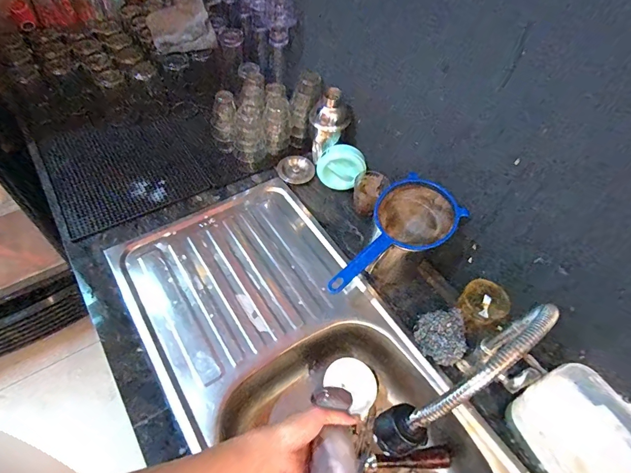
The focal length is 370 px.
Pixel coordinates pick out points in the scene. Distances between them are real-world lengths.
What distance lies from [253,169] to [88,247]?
0.385m

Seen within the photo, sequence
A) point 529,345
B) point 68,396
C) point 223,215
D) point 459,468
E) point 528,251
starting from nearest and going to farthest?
1. point 529,345
2. point 528,251
3. point 459,468
4. point 223,215
5. point 68,396

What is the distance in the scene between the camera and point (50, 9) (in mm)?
869

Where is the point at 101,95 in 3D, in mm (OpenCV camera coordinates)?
(-522, -343, 848)

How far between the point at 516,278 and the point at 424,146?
270mm

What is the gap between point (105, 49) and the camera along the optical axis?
0.916 meters

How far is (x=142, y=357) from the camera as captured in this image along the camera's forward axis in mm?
575

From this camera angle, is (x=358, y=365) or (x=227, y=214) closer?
(x=358, y=365)

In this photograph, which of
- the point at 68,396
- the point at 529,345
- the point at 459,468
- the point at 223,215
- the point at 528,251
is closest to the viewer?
the point at 529,345

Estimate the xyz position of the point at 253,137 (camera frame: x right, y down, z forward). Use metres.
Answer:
(-0.137, -0.213, 0.780)

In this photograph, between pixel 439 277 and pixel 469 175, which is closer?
pixel 469 175

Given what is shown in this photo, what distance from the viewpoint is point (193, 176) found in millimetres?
816

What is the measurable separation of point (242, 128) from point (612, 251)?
64.8 cm

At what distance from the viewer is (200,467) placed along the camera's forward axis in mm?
390

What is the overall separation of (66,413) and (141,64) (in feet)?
4.567

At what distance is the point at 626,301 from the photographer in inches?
19.64

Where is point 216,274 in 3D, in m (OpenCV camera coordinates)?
(-0.190, 0.072, 0.678)

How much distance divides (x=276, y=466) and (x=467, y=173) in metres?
0.508

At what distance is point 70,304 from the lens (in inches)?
51.47

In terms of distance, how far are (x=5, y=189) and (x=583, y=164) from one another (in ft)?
4.348

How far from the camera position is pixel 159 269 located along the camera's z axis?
2.173ft

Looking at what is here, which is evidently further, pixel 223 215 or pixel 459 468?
pixel 223 215

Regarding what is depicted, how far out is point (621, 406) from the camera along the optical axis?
1.858 feet
